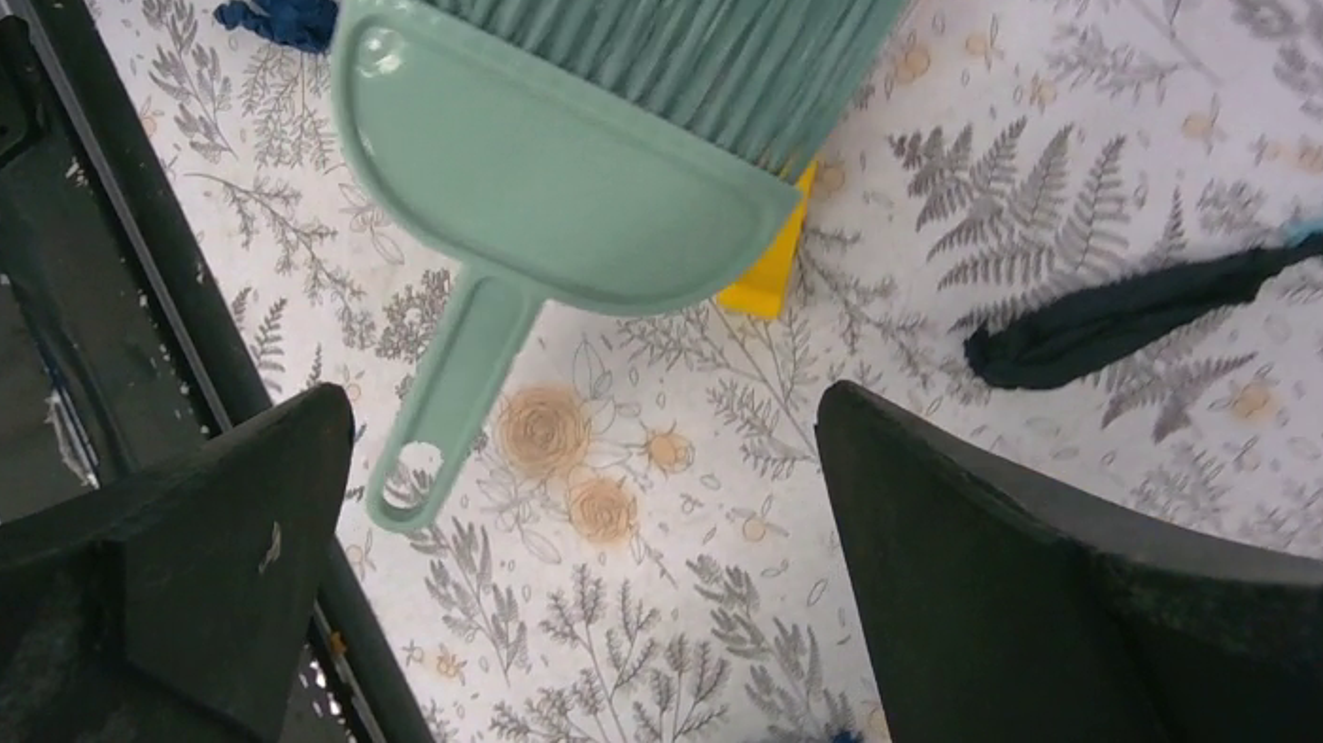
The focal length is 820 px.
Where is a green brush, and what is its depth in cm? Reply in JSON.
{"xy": [605, 57], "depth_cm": 19.4}
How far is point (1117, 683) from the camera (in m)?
0.066
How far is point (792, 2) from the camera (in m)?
0.194
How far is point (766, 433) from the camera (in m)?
0.340
